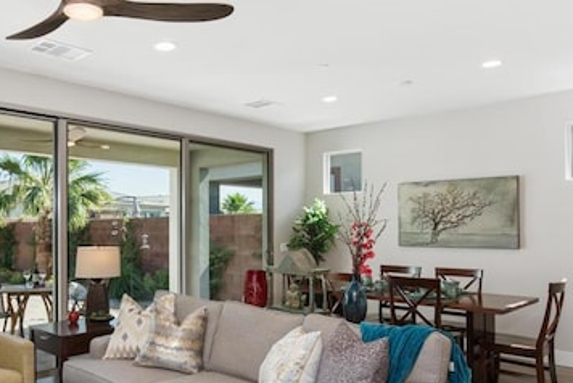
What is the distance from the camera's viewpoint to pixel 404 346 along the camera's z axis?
8.86ft

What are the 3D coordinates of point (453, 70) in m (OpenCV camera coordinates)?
(1.40, -1.04, 4.91)

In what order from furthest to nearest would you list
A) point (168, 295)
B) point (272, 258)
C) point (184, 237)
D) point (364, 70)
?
point (272, 258) > point (184, 237) > point (364, 70) > point (168, 295)

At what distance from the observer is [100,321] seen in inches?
158

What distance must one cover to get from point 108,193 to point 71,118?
838 millimetres

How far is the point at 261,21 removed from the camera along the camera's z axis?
361 centimetres

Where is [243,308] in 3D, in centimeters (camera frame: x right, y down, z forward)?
(-29, 78, 348)

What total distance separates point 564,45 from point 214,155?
12.0ft

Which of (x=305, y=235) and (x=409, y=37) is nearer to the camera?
(x=409, y=37)

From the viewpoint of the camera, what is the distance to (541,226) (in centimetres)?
599

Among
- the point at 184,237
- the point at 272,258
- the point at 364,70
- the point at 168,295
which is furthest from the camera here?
the point at 272,258

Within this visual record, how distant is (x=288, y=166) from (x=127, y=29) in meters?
4.18

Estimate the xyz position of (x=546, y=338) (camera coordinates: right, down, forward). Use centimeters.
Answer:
(201, 117, 453)

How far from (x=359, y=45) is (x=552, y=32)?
4.26ft

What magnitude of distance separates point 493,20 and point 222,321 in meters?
2.67

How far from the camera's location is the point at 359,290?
352cm

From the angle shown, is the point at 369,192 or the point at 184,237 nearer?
the point at 184,237

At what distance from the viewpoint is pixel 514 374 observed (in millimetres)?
5275

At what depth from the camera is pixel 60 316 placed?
14.9 ft

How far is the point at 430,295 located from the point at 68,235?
10.5ft

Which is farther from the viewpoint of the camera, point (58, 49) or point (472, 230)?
point (472, 230)

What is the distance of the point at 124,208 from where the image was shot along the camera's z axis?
209 inches

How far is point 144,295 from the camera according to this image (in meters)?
5.53
